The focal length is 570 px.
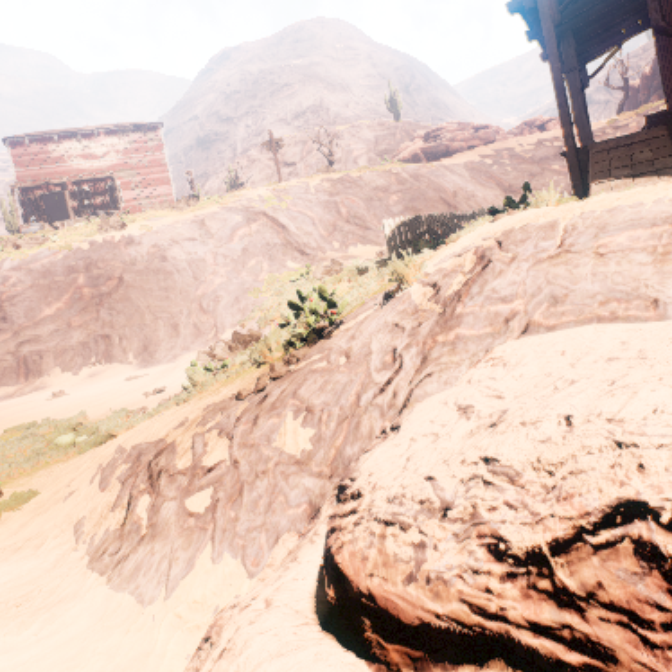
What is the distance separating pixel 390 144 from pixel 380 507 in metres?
52.8

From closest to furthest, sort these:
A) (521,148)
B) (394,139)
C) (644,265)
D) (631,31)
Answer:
(644,265)
(631,31)
(521,148)
(394,139)

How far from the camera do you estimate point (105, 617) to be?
4.55 meters

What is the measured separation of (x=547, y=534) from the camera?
1825 mm

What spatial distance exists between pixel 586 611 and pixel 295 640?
49.0 inches

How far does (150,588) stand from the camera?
4646 millimetres

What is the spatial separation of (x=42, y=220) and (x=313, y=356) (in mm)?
36952

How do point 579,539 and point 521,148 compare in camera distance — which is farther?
point 521,148

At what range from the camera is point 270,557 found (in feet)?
12.8

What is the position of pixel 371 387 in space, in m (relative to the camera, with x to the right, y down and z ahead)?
(0.26, 0.37, 4.58)

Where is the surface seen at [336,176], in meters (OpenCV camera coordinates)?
(0.00, -8.34, 29.03)

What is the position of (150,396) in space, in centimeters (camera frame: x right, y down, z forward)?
(-432, 131, 1330)

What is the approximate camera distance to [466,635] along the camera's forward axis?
1.95 metres

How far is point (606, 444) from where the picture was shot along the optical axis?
73.1 inches

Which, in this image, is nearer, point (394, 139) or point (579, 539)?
point (579, 539)

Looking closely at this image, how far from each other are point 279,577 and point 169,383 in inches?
454

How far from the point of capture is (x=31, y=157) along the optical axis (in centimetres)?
3633

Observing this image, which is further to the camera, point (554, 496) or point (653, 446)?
point (554, 496)

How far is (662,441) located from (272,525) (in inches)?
122

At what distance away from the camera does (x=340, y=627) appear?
8.53 ft

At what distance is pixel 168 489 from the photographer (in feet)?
17.6

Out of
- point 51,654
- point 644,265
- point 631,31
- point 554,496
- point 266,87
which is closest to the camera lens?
point 554,496

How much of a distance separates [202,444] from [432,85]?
267 feet
